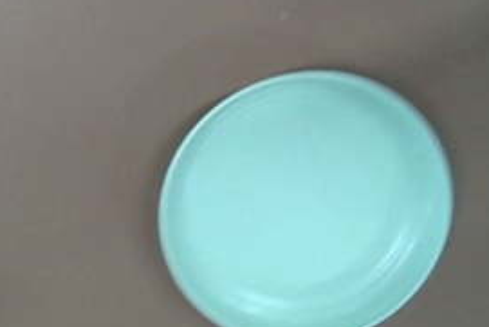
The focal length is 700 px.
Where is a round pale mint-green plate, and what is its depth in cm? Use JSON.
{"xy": [305, 197], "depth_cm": 49.0}
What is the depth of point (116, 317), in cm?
52.0
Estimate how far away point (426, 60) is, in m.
0.470
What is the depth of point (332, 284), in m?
0.503
